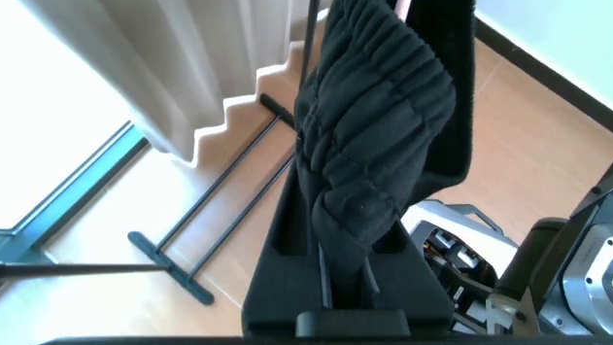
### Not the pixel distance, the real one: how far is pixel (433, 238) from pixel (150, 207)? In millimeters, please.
Around 1080 millimeters.

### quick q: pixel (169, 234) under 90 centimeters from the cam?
No.

